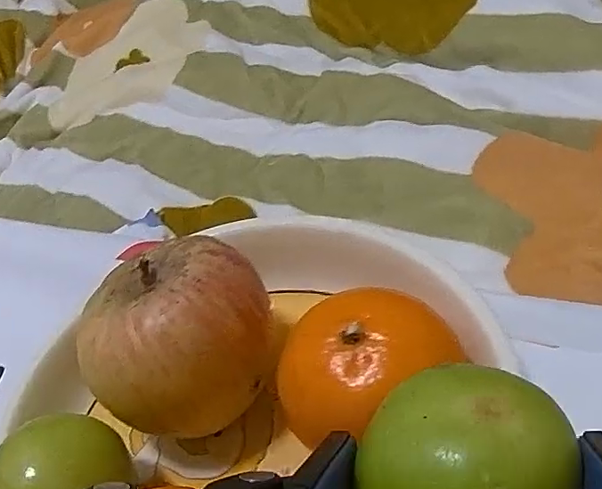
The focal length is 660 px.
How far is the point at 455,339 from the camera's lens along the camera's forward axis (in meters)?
0.20

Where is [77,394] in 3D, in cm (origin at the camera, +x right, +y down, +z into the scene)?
(-9.7, 6.0, 26.6)

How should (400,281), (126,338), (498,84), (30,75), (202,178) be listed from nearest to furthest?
(126,338)
(400,281)
(498,84)
(202,178)
(30,75)

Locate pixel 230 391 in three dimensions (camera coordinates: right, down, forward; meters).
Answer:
(-0.025, 0.048, 0.219)

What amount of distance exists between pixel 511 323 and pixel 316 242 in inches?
3.46

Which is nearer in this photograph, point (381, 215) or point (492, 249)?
point (492, 249)

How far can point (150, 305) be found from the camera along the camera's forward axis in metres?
0.21

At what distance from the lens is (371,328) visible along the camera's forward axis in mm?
197

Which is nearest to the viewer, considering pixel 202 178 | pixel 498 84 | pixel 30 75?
pixel 498 84

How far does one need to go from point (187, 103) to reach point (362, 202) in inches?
12.28

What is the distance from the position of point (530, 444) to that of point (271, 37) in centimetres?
80.4

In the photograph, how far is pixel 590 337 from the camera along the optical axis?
24.6cm

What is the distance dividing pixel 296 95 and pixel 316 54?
0.08 metres

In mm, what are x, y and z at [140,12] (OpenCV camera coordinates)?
(-268, -362, 992)

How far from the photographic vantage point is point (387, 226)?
1.841ft

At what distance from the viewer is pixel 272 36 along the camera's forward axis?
0.85 meters

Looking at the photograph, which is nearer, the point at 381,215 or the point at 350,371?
the point at 350,371

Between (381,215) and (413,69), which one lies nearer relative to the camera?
(381,215)

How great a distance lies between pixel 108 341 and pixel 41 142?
0.76 meters

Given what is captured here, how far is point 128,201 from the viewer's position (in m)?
0.72

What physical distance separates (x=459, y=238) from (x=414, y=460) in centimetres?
42.3

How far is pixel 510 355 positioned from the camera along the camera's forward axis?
0.20 meters

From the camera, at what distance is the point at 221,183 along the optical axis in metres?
0.70
